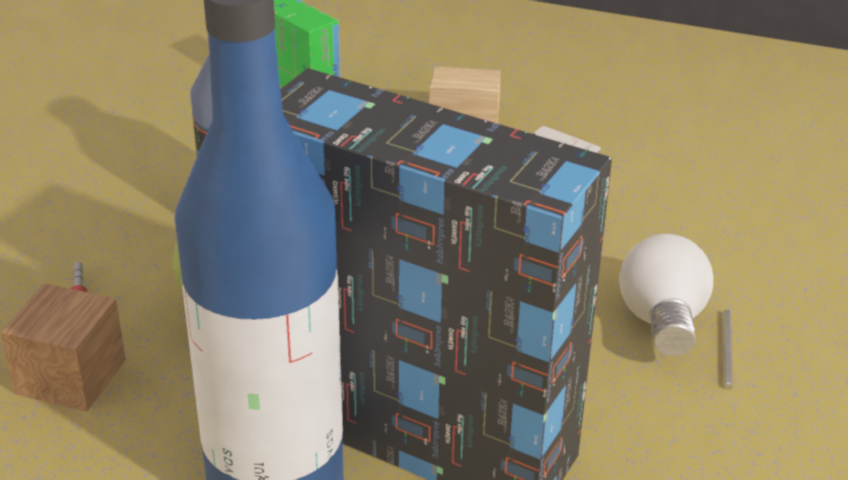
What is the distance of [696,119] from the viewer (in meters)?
1.071

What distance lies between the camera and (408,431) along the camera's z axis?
73.8cm

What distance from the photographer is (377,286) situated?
2.262 feet

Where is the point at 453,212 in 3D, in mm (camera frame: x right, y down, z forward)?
(14, -13, 637)

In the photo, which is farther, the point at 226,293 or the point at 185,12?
the point at 185,12

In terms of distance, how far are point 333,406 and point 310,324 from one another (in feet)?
0.222

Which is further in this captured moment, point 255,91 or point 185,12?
point 185,12

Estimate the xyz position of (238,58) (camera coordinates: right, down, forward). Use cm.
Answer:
(-7.9, -7.8, 57.4)

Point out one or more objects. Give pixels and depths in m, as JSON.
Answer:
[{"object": "cube", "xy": [64, 346], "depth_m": 0.766}, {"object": "bottle", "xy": [259, 271], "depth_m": 0.613}]

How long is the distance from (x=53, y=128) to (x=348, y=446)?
423mm

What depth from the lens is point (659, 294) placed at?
822 mm

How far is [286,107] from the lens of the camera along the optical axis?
26.79 inches

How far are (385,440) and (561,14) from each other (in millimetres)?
582

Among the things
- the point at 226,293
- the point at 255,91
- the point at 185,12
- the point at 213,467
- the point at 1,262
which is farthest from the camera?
the point at 185,12

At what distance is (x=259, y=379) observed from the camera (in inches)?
25.66

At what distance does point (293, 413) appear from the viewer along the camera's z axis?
2.200ft

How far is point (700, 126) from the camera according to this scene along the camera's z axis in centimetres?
106.3

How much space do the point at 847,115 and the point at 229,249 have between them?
2.119 feet
